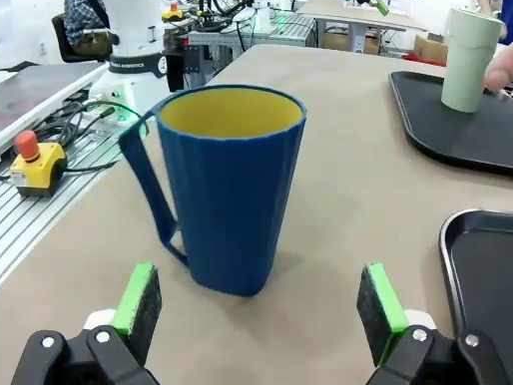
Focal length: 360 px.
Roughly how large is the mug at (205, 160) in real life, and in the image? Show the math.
Real size ≈ 12.3 cm
Edge pixels: (182, 263), (222, 85)
Size in pixels = √((222 - 182)² + (263 - 85)²) = 182 px
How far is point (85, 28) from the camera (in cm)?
185.2
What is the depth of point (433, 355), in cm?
8.3
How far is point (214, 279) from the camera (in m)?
0.218
